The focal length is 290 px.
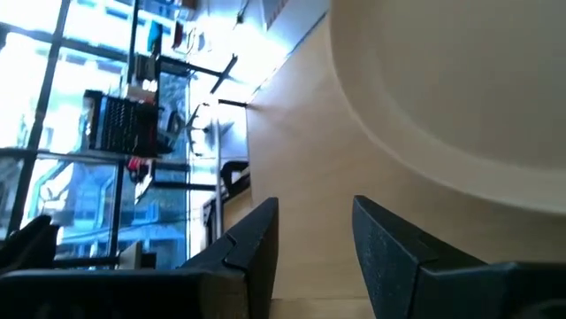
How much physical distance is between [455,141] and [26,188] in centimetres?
405.2

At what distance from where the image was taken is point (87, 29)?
3.749 m

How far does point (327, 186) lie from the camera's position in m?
0.198

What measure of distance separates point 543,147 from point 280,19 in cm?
260.9

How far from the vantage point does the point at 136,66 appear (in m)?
2.497

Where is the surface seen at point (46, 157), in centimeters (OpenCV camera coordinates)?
(-269.3, -2.7, 315.0)

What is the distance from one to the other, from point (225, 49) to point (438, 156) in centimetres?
362.2

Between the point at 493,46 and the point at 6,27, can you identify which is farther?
the point at 6,27

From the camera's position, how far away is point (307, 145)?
0.223 metres

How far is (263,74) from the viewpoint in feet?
8.331

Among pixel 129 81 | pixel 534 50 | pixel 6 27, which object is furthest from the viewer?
pixel 6 27

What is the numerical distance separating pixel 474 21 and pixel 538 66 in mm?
34

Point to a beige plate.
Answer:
[460,80]

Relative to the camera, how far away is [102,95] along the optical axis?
6.833ft

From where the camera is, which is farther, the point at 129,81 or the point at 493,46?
the point at 129,81

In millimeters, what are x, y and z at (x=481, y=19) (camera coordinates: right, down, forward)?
(83, -60, 122)

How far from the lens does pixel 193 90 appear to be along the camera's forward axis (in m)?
3.732

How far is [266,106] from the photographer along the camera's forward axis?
28.6 cm
